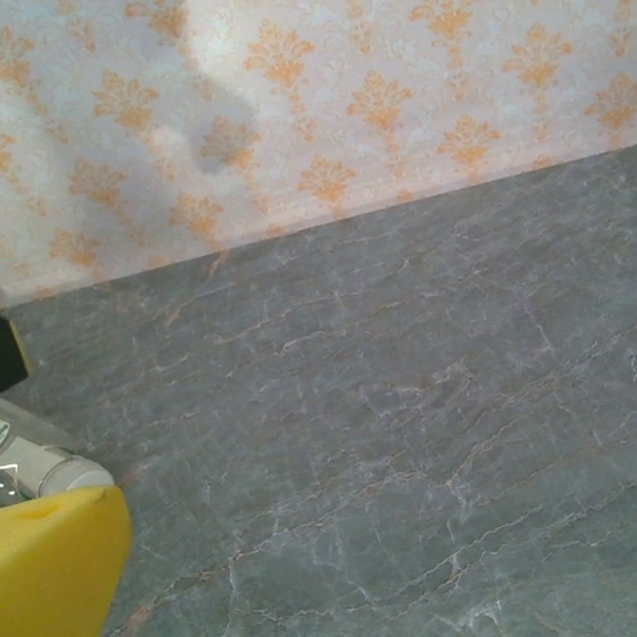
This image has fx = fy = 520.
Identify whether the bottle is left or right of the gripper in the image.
Hmm, left.
